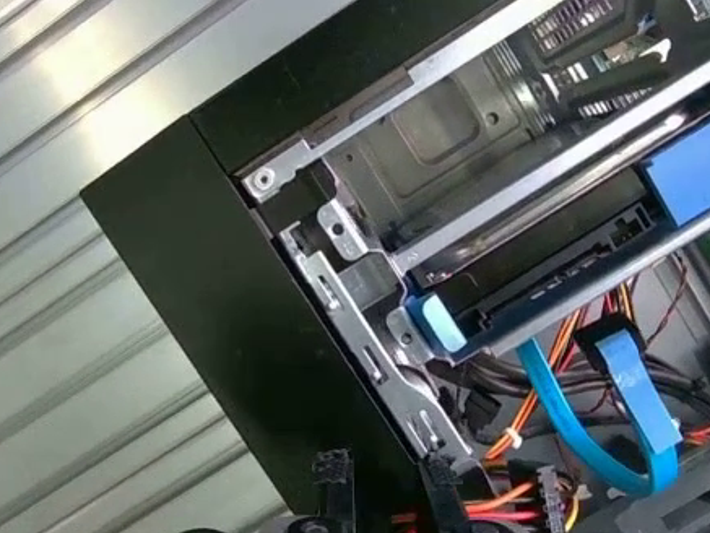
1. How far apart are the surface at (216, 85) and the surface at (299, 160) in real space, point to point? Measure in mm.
~182 mm
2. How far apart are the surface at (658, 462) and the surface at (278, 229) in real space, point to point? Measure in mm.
~114 mm
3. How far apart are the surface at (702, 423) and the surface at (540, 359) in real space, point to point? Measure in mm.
~124 mm
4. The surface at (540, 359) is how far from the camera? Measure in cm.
Roughly 23.4 cm.
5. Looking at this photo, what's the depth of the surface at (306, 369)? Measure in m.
Looks like 0.169 m.
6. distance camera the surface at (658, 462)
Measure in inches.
The surface at (658, 462) sits about 6.6 in away.
